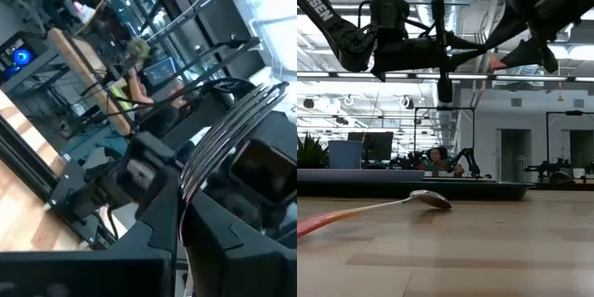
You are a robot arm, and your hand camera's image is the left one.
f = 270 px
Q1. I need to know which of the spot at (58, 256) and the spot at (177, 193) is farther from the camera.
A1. spot at (177, 193)

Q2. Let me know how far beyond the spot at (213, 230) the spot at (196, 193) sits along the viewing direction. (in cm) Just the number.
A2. 2.6

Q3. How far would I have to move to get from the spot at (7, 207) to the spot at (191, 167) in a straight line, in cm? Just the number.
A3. 41.0

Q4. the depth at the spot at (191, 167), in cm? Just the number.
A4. 9.6

